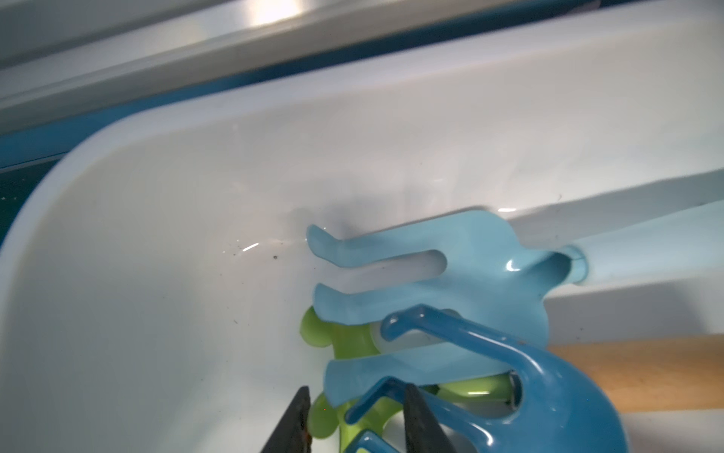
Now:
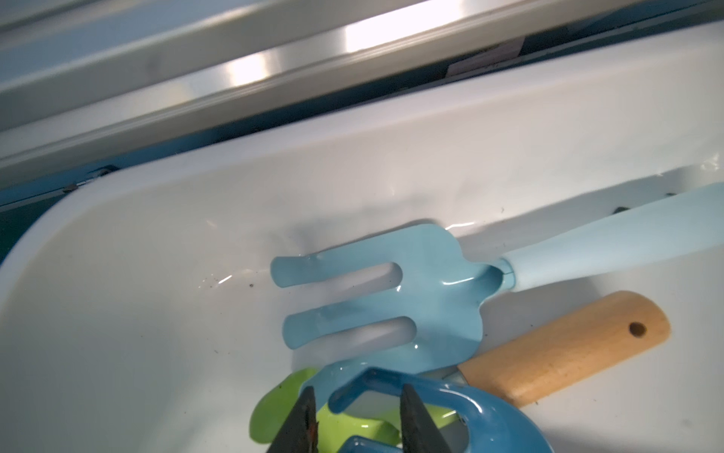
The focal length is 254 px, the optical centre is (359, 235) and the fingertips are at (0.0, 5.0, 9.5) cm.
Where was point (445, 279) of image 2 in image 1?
[501, 266]
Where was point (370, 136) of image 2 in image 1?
[422, 87]
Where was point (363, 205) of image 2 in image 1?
[405, 184]
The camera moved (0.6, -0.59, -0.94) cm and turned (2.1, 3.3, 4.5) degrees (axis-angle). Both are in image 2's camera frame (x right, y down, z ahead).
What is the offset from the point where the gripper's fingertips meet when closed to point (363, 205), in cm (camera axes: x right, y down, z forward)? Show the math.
Same point in image 1: (405, 184)
Lens distortion: small, but non-square pixels can throw off triangulation
Depth by eye ≈ 11.4 cm
Right of the camera = (x - centre x) × depth / focal length = (363 - 359) × 11.4 / 254 = 0.2 cm
Down from the camera = (y - centre y) × depth / focal length = (205 - 235) × 11.4 / 254 = -1.3 cm
Offset = (right, down, depth) - fingertips = (0.2, -1.3, 11.4) - (0.0, 5.0, 9.5) = (0.2, -6.3, 1.9) cm
Would closing now pinch that exact spot? no
